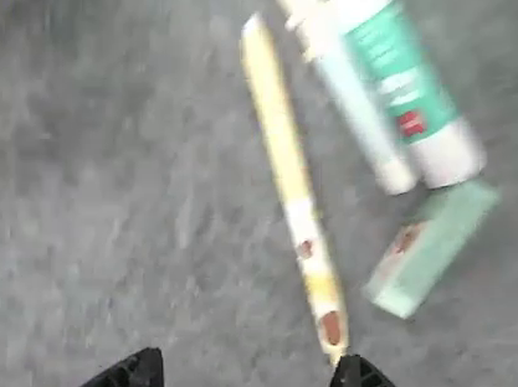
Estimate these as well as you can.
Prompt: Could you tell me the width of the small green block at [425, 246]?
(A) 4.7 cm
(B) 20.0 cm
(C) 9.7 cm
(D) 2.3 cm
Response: (D) 2.3 cm

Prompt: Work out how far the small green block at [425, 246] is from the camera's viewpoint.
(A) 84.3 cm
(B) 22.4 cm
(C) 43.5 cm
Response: (B) 22.4 cm

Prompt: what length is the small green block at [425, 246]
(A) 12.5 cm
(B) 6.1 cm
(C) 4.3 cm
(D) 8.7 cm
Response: (B) 6.1 cm

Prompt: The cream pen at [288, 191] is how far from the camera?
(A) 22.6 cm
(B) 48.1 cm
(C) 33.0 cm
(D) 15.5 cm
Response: (A) 22.6 cm

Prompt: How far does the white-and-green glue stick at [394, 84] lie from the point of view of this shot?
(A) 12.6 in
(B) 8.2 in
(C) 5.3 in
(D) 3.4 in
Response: (B) 8.2 in

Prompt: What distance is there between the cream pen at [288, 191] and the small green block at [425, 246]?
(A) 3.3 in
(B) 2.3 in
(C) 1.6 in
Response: (B) 2.3 in

